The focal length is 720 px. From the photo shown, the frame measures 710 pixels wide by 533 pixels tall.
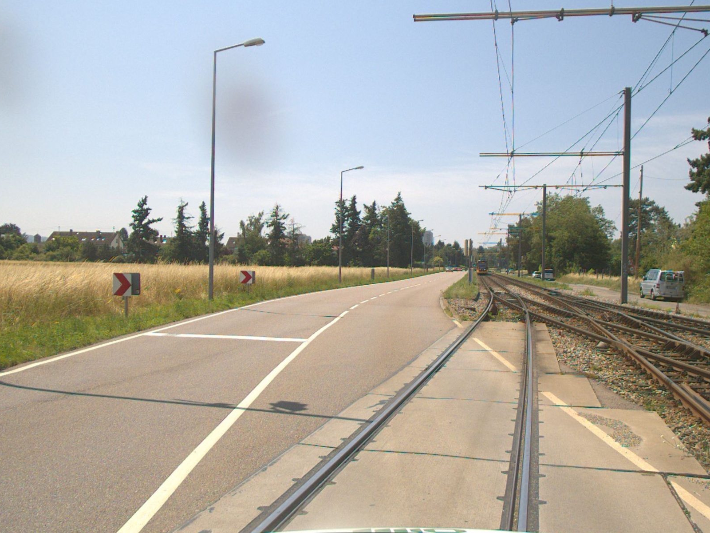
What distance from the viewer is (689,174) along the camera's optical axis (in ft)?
212

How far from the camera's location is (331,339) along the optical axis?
1473cm

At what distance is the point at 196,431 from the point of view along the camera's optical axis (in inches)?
264

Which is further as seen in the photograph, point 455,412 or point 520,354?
point 520,354

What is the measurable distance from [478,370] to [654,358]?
4.68 metres

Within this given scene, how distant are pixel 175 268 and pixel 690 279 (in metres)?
37.0

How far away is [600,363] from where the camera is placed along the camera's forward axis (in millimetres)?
12192

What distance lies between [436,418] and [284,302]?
20.8 m

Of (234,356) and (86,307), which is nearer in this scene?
(234,356)

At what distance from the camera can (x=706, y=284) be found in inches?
1833

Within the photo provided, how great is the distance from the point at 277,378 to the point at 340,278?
146 feet

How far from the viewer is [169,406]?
7.88 meters

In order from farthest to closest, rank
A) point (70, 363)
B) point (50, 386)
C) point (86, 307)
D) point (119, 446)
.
point (86, 307) → point (70, 363) → point (50, 386) → point (119, 446)

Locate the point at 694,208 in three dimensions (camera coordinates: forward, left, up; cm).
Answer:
(3942, -1888, 308)

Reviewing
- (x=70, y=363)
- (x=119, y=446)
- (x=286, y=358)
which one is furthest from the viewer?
(x=286, y=358)

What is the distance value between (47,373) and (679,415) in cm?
817

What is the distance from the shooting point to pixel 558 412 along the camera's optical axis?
25.7 ft

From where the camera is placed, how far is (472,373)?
10.6 m

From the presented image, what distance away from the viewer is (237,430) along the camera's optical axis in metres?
6.79

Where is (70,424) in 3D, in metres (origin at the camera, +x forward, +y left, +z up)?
(6.91, 2.71, -1.44)

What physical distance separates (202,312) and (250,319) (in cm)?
234

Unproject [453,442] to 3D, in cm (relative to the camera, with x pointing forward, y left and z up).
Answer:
(640, -88, -150)

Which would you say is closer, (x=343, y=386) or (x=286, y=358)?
(x=343, y=386)
